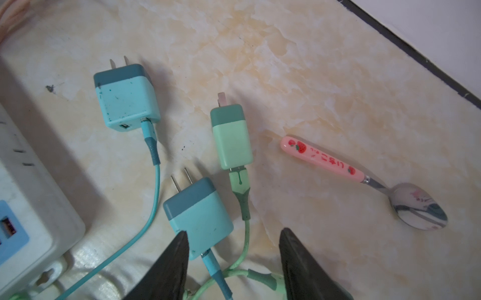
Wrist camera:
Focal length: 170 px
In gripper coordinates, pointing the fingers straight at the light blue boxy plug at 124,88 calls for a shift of 9 cm left and 6 cm up.
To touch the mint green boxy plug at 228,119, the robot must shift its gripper 1 cm left, 5 cm up and 6 cm forward.
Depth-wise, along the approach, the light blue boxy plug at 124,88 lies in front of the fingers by 8 cm.
